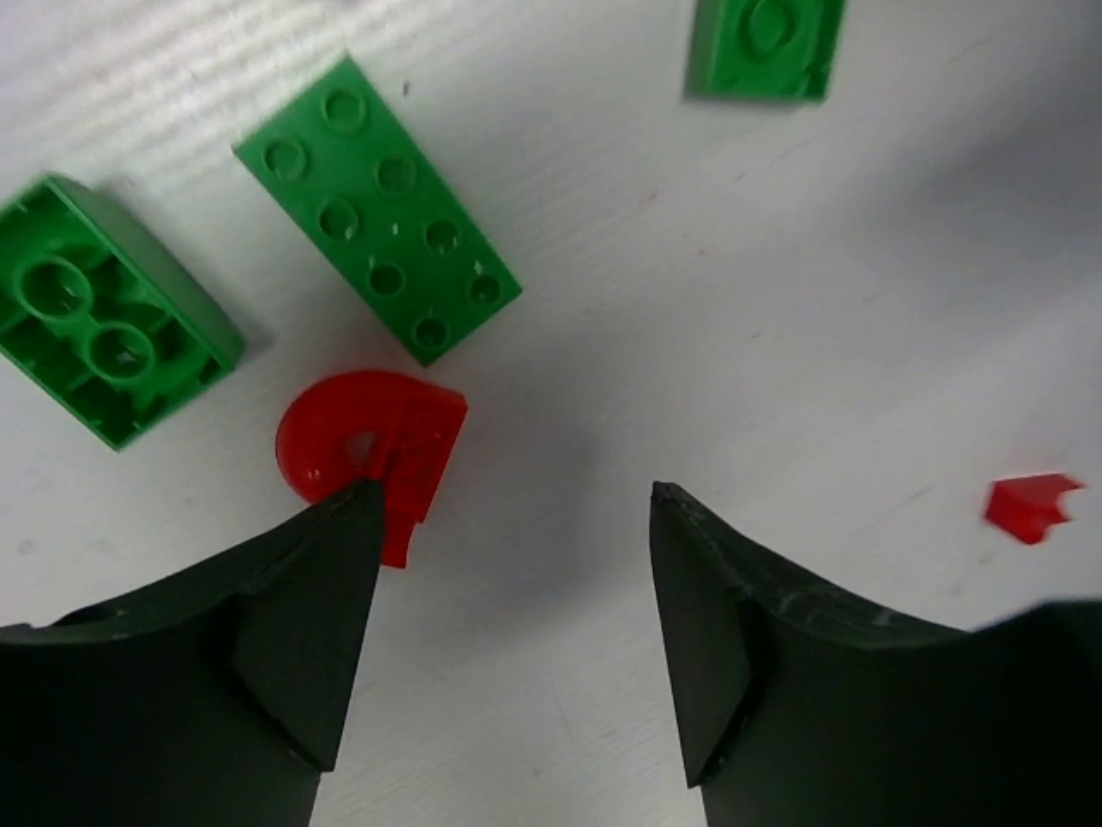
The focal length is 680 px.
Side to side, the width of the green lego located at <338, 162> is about 0.031 meters.
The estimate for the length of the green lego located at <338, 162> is 0.061 meters.
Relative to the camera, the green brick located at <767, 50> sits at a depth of 0.155 meters.
